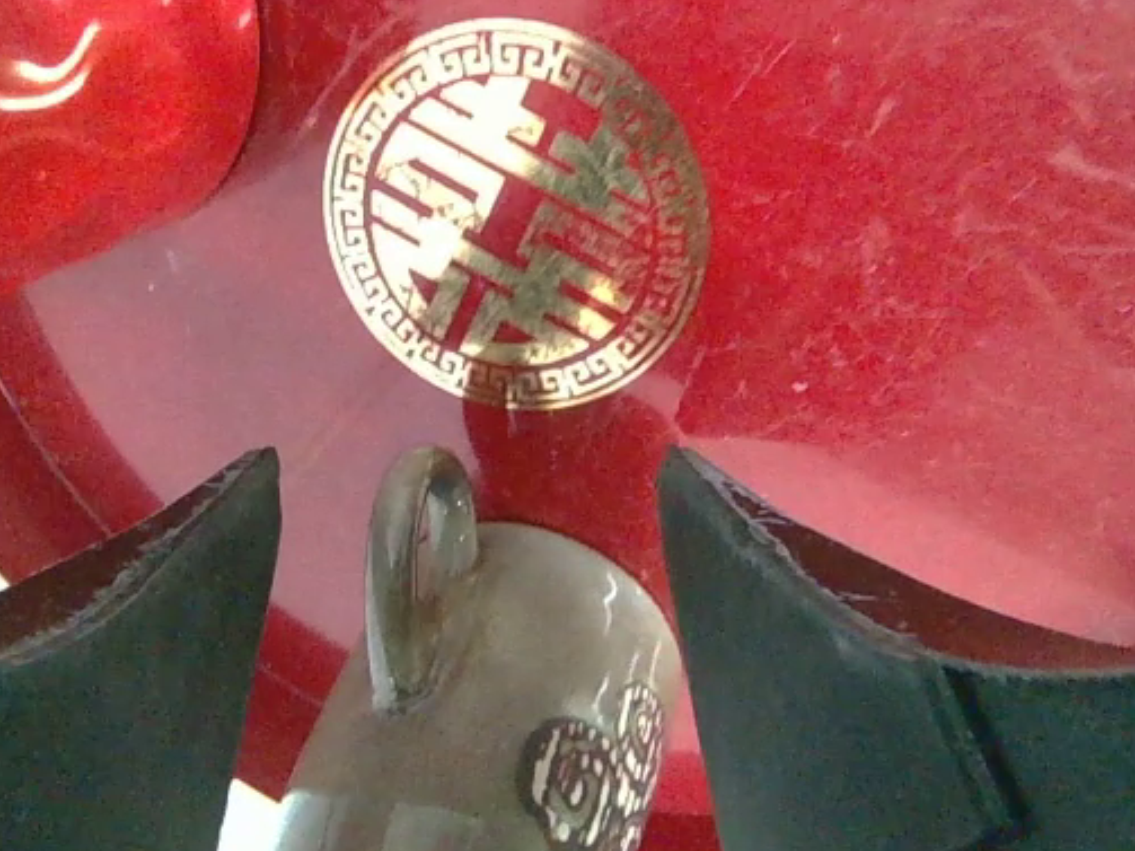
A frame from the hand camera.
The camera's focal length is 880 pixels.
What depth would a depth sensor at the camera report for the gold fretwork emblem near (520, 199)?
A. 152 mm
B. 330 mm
A
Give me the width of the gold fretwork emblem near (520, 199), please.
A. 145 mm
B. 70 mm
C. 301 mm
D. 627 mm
B
